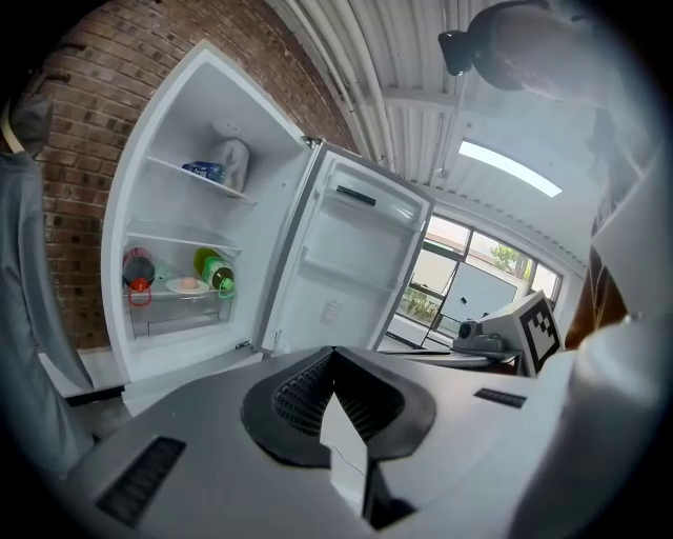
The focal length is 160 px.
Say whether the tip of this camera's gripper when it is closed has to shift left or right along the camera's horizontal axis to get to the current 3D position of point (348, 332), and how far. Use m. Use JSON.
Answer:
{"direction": "right", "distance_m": 0.044}

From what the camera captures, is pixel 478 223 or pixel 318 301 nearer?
pixel 318 301

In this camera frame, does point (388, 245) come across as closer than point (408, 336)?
Yes

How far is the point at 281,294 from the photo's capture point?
1.678 feet

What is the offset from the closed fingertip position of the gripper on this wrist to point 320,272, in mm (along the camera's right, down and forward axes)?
(-56, -45, 410)

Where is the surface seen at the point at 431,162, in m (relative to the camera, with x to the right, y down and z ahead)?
(1.557, -1.725, 2.039)

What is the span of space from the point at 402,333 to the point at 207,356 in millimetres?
3139

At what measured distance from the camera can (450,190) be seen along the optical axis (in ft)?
8.16

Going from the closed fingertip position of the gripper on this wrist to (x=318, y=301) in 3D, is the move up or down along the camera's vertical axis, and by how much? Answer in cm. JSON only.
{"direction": "down", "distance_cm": 5.7}

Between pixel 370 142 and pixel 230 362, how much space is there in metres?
2.44

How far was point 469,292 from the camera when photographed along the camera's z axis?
84.85 inches

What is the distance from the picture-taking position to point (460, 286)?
86.88 inches

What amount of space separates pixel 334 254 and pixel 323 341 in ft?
1.07

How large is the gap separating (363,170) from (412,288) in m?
2.96

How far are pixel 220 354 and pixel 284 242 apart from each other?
456 mm

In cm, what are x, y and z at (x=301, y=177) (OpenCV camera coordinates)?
(-11.4, -31.3, 48.7)

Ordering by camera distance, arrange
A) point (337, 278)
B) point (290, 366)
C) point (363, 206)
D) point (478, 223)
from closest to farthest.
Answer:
point (290, 366) → point (363, 206) → point (337, 278) → point (478, 223)

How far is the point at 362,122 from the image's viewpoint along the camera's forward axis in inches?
55.09

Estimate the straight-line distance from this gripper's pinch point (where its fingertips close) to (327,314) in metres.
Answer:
0.45

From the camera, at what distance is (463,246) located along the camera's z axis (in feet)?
8.90

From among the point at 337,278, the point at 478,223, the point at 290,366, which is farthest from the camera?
the point at 478,223

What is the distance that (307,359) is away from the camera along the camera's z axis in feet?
0.29

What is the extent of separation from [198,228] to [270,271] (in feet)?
1.57

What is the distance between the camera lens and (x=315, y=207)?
472 millimetres

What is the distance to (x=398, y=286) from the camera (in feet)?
1.86

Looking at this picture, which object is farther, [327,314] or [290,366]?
[327,314]

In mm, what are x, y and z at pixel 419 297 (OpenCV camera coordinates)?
(1668, 552, 2910)
